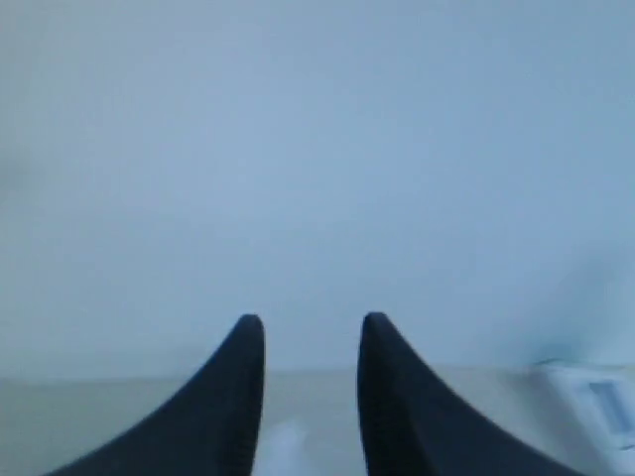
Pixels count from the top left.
In camera coordinates, the spot at x=144, y=33 has a depth of forty-three centimetres.
Measured point to point, the spot at x=571, y=312 and the spot at x=144, y=33 are sixty-two centimetres apart.
The estimated depth of the spot at x=52, y=319 from the camera is fifty-two centimetres.
The depth of the spot at x=578, y=298 minus the depth of the spot at x=146, y=215 comes out to sixteen centimetres.
The distance between the lens and the spot at x=341, y=87 is forty-nine centimetres.
Going straight from the spot at x=341, y=87 to the spot at x=97, y=370 covers forty-one centimetres.
